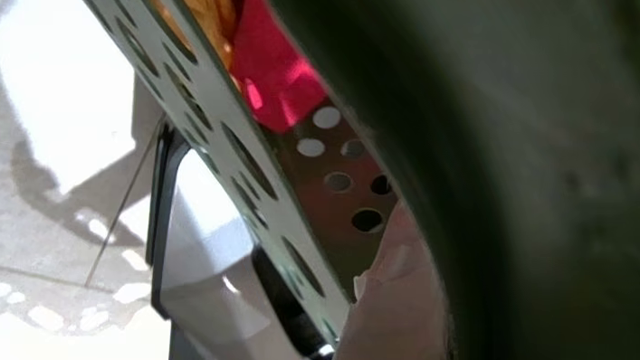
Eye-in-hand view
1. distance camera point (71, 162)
around 695 mm
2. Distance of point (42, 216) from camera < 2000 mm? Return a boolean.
true
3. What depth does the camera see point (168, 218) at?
around 465 mm
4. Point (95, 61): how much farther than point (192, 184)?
around 200 mm
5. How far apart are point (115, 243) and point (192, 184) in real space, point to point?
around 342 mm
